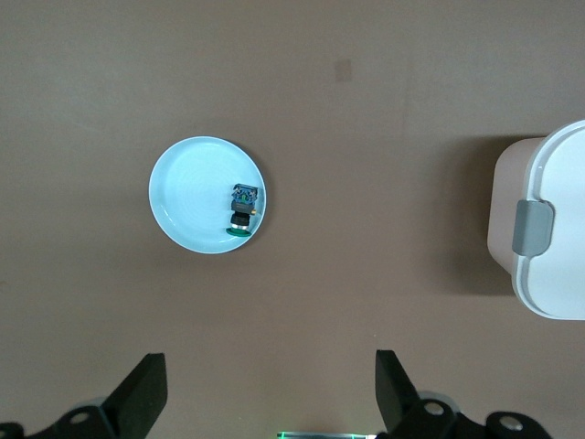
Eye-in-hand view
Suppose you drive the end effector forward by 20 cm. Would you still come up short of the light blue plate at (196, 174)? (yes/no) Yes
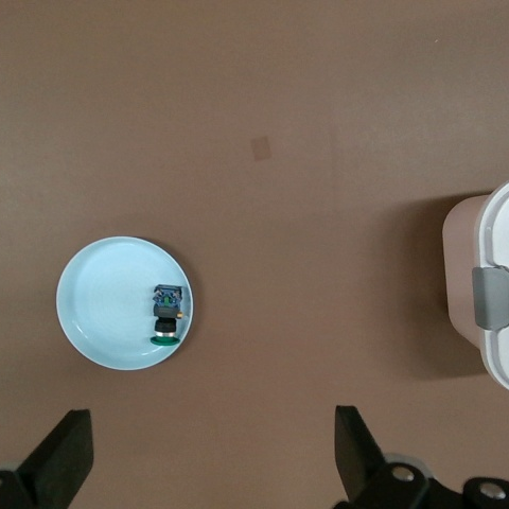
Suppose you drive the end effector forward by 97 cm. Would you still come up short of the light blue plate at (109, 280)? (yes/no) No
